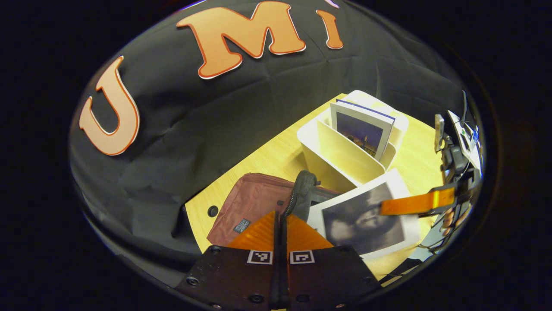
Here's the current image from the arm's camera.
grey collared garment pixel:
no grey collared garment in view
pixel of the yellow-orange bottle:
can't see any yellow-orange bottle
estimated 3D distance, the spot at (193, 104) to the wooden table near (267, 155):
36.4 centimeters
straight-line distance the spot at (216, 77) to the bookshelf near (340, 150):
40.3 centimeters
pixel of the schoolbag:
(252, 202)
